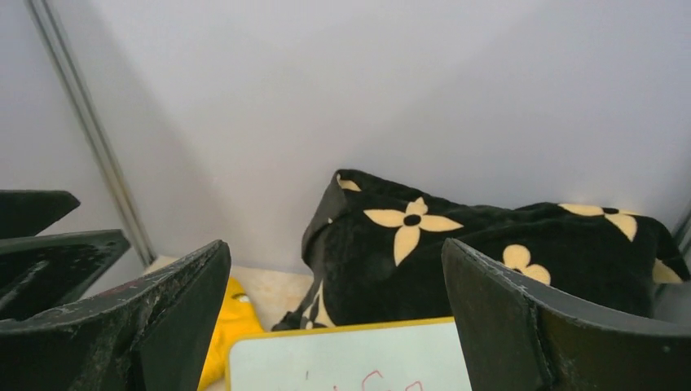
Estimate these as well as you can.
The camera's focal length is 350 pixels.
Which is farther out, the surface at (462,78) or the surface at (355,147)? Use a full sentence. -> For the surface at (462,78) versus the surface at (355,147), the deeper object is the surface at (355,147).
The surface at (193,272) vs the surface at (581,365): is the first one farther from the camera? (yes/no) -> Yes
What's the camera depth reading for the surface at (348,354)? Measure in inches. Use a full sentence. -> From the lens, the surface at (348,354) is about 17.8 inches away.
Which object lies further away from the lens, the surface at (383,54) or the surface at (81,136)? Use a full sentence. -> From the camera's viewpoint, the farther of the surface at (383,54) and the surface at (81,136) is the surface at (81,136).
